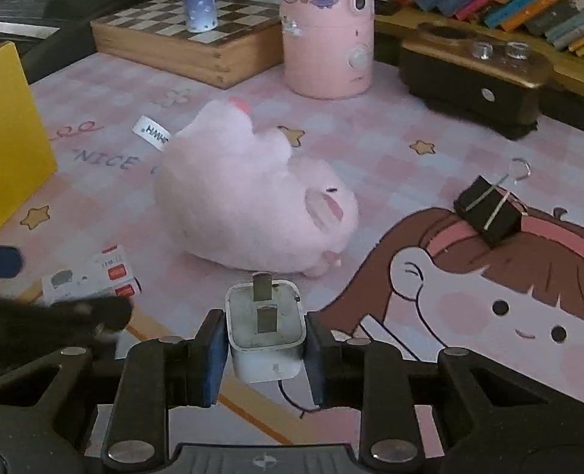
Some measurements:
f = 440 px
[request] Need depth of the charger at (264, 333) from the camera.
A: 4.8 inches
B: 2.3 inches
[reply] A
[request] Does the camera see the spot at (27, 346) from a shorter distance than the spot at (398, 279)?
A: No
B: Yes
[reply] B
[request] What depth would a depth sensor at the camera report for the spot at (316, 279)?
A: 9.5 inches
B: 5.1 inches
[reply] A
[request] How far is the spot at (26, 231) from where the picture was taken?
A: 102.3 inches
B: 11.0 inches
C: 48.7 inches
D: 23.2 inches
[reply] B
